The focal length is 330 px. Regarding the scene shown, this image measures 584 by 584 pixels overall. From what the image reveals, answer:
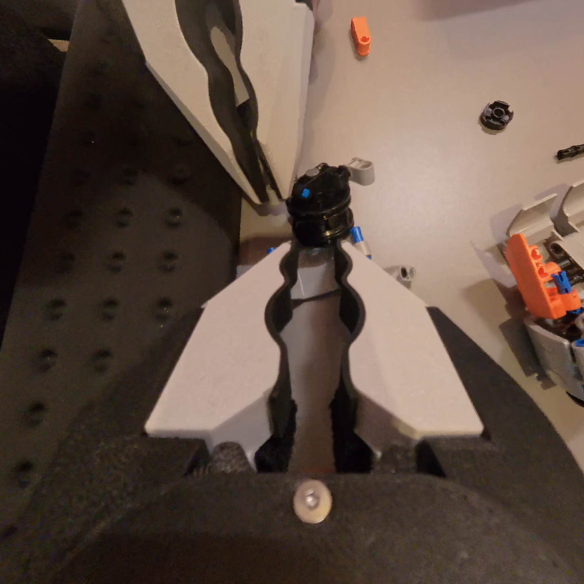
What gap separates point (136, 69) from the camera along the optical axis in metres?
0.175

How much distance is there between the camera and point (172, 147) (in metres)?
0.164

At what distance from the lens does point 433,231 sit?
0.538 ft

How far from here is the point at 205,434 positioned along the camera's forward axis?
0.216ft

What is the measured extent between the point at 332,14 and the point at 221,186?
0.141 metres

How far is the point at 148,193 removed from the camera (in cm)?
16.0

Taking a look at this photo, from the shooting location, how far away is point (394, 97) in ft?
0.596

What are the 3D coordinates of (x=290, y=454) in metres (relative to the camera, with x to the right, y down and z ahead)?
(0.000, 0.071, 0.151)

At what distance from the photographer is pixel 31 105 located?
0.535 feet

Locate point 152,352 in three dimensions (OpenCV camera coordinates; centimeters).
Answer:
(-3.3, 1.4, 8.3)

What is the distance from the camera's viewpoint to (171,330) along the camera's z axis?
8.9 centimetres

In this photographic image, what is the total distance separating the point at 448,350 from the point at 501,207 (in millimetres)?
125

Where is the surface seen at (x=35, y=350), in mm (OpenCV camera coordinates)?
(-108, 24, 150)

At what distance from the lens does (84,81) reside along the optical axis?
6.94 inches

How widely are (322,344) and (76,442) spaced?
0.108m

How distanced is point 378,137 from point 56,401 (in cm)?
19.8

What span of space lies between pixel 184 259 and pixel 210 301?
0.204ft

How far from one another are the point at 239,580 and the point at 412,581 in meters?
0.022
